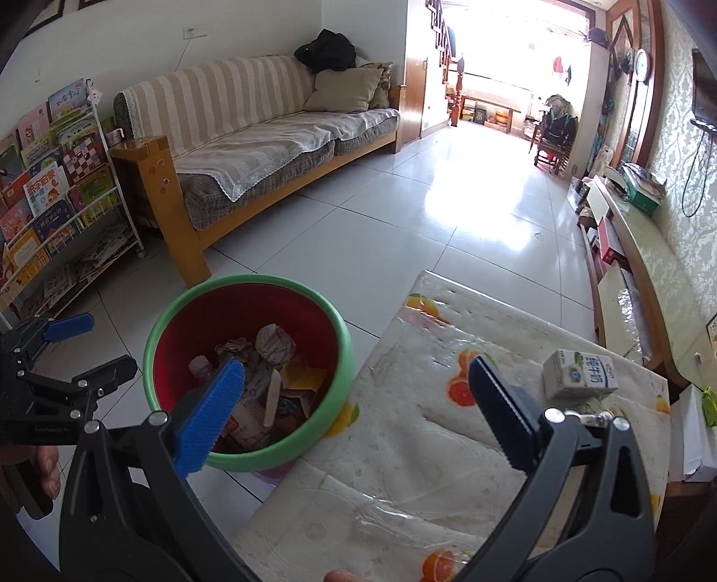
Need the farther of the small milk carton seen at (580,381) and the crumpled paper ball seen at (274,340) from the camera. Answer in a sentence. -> Measured from the camera, the farther of the small milk carton seen at (580,381) and the crumpled paper ball seen at (274,340) is the crumpled paper ball.
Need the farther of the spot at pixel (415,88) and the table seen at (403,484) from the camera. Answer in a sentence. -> Measured from the camera, the farther of the spot at pixel (415,88) and the table seen at (403,484) is the spot at pixel (415,88).
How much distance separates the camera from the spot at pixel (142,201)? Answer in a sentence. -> From where the picture was taken, the spot at pixel (142,201) is about 106.4 centimetres away.
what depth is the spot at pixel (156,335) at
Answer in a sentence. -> Measured from the camera, the spot at pixel (156,335) is 25.8 centimetres away.
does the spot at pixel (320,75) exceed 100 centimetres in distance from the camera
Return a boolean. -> true
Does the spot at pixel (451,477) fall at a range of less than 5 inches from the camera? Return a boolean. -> false
